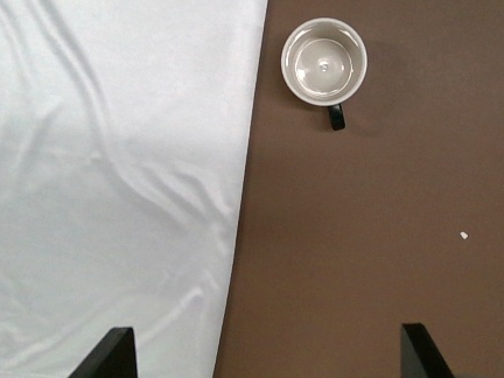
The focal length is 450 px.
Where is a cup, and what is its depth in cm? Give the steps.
Pixel: (323, 57)
Endpoints: (308, 102), (339, 22)
Apparent span = √((339 − 308)² + (102 − 22)²) = 86 px
Physical span ≈ 10.4 cm
Distance = focal length × physical span / apparent span = 450 × 10.4 / 86 = 54.4 cm
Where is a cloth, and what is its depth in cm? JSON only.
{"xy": [92, 26], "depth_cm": 58.7}
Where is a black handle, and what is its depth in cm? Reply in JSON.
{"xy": [336, 112], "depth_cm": 57.0}
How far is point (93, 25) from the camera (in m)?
0.586
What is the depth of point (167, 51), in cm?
58.7
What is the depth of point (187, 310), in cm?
63.8
